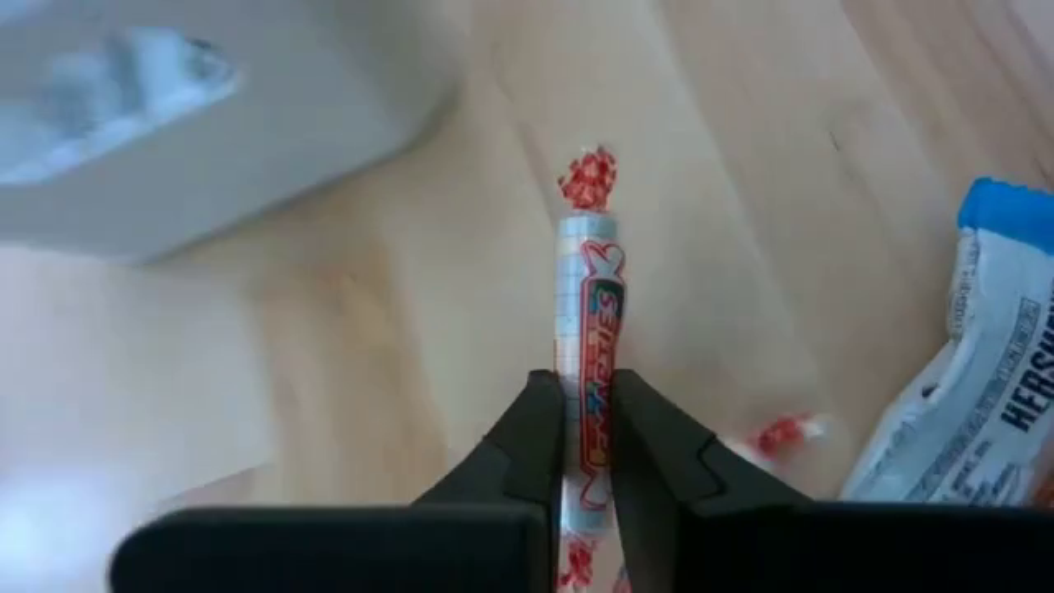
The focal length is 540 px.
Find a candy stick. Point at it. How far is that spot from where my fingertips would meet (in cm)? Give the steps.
Where the fingertips would meet: at (581, 394), depth ≈ 11.0 cm
Candy stick: at (590, 257), depth ≈ 10.6 cm
Forward = object depth - fingertip depth = 10.6 - 11.0 = -0.4 cm
Right of the fingertips ≈ 0.2 cm
Down from the fingertips ≈ -2.8 cm
Total distance = √(forward² + right² + down²) = √((-0.4)² + 0.2² + (-2.8)²) = 2.8 cm
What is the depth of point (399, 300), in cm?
14.0
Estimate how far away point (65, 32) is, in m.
0.08
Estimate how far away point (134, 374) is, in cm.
14.8
